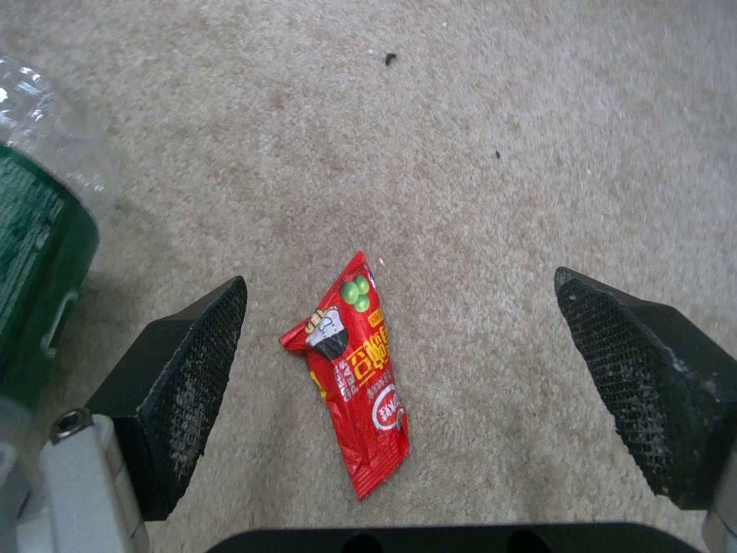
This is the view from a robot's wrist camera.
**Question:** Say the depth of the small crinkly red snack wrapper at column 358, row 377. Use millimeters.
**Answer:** Roughly 162 millimeters

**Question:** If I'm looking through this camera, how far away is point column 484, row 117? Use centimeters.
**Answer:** Roughly 28.3 centimeters

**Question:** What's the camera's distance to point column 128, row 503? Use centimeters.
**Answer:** Roughly 6.8 centimeters

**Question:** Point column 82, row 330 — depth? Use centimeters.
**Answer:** Roughly 16.2 centimeters

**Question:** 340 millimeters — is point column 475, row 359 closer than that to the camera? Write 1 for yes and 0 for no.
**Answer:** 1

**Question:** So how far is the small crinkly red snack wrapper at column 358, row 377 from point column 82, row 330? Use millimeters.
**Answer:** Roughly 121 millimeters

